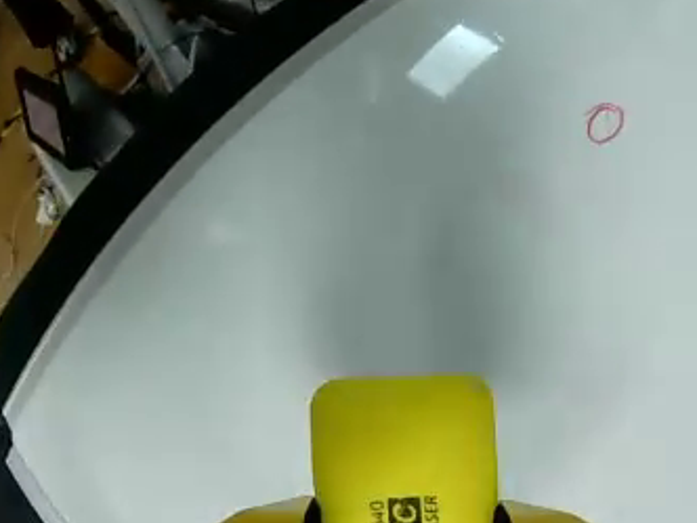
the spot at [87, 377] depth (from camera) (millimeters)	204
depth of the spot at [410, 257] (millimeters)	196
range to the spot at [362, 59] (millimeters)	233
camera distance the spot at [362, 166] minus the spot at [595, 337] (millimeters)	38
